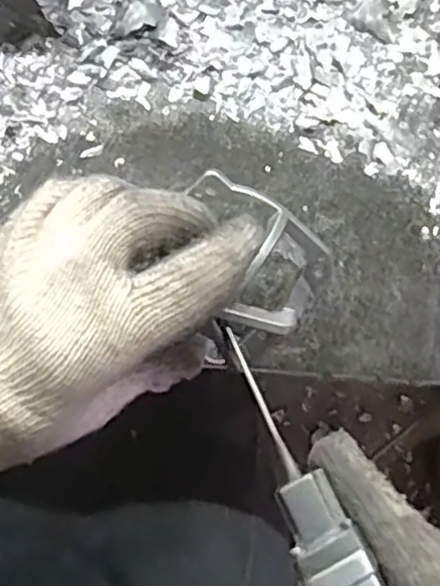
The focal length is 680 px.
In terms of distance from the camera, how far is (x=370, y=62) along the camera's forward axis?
37.8 centimetres

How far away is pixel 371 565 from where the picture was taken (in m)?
0.245

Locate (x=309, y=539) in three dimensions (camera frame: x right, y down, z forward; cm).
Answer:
(3.2, 8.6, 25.3)

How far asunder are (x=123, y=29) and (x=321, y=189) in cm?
14.9

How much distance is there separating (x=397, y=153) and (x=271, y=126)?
0.072 metres

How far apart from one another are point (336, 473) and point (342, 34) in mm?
252

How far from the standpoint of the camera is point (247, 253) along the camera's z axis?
279 millimetres

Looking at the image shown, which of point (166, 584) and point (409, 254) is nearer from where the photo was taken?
point (409, 254)

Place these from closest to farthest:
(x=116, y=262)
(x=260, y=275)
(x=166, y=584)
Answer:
(x=116, y=262) → (x=260, y=275) → (x=166, y=584)

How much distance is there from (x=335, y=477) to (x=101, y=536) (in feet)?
0.819

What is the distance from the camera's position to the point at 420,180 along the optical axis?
14.35 inches

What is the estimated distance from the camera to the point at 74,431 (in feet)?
0.995

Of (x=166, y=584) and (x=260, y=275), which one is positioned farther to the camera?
(x=166, y=584)

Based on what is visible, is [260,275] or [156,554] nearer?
[260,275]

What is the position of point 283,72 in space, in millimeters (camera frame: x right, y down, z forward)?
(37, -127, 377)

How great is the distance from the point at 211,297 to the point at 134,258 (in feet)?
0.111

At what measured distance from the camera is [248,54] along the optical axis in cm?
37.9

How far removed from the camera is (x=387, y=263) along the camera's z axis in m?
0.357

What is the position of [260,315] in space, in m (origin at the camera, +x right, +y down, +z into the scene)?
(0.018, 0.009, 0.293)

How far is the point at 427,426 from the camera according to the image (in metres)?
1.095

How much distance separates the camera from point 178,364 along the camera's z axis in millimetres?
317

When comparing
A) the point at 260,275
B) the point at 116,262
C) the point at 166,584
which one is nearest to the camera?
the point at 116,262

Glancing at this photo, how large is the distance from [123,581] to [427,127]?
1.065 ft
